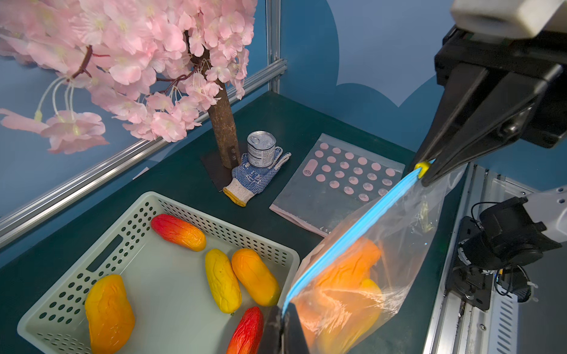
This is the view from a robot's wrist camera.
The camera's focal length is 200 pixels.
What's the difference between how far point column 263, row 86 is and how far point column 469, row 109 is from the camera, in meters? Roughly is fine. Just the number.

0.61

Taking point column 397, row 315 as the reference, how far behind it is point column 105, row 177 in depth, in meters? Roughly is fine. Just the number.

0.10

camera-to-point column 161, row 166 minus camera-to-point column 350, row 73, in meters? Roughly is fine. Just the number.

-0.11

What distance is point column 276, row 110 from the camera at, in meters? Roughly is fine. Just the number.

0.73

